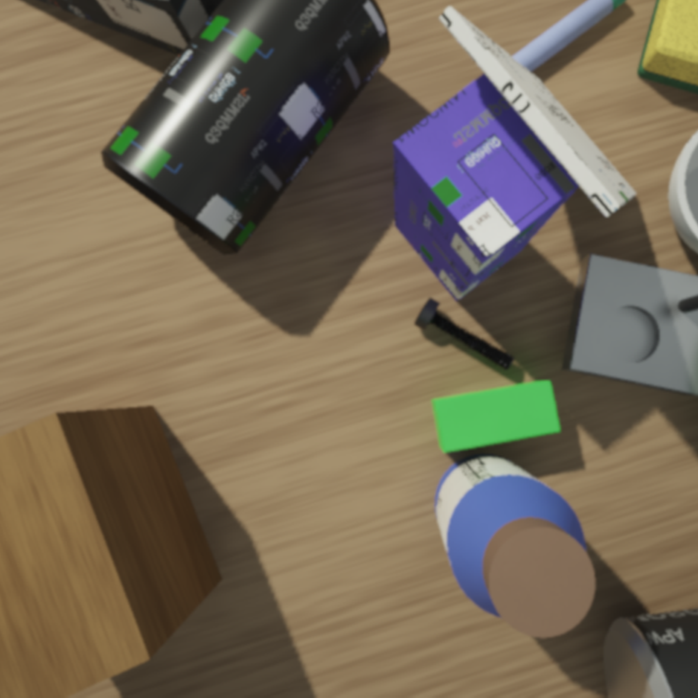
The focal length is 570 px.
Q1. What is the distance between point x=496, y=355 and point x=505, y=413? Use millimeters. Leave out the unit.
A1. 31

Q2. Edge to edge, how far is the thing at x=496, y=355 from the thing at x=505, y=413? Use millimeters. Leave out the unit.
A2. 7

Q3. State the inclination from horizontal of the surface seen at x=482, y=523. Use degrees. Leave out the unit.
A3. 65

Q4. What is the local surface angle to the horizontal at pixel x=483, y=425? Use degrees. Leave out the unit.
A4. 0

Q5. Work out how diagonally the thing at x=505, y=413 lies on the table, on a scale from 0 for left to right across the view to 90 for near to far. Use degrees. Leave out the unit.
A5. 9

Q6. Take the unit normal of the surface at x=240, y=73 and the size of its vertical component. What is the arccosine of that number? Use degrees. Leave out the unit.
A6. 9

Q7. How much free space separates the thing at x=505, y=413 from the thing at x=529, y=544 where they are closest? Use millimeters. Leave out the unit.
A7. 6

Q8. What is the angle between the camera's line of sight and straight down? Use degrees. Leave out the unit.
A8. 6

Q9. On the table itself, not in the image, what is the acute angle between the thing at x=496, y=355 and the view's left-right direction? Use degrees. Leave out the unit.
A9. 32

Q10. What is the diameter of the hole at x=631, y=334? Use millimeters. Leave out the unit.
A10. 27

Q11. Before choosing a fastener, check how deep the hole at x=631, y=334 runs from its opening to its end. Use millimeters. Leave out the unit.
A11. 6

